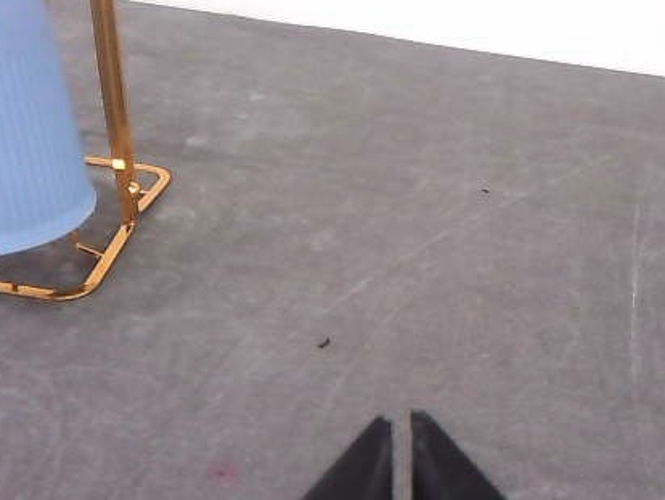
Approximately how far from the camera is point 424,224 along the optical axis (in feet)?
1.332

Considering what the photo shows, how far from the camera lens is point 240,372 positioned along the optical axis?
0.297 metres

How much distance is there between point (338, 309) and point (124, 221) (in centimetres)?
11.8

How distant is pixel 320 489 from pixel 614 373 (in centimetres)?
24.7

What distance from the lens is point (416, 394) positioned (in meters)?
0.291

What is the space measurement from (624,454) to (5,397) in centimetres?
23.2

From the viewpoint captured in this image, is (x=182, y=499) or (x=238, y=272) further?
(x=238, y=272)

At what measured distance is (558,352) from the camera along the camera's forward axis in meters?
0.319

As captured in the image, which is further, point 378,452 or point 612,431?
point 612,431

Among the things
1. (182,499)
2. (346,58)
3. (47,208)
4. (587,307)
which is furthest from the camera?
(346,58)

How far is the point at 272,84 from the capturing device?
56.6 cm

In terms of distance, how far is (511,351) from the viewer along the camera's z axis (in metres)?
0.317

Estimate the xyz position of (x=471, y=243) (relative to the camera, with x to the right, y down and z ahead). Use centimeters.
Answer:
(7.6, -0.4, 39.2)

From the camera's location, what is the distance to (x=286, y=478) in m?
0.254

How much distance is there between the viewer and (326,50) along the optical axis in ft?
2.118

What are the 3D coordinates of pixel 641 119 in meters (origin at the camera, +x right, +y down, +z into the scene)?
(0.248, -0.105, 0.568)

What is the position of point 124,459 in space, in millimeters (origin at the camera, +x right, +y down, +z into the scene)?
(-71, 72, 257)

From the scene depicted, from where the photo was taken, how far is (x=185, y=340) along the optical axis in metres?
0.312

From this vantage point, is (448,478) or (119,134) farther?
(119,134)

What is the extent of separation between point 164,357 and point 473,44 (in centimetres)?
49.4

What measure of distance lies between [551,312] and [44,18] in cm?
24.8

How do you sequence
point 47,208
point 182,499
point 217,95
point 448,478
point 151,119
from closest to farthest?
point 448,478, point 182,499, point 47,208, point 151,119, point 217,95

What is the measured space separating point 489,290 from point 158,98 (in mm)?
289
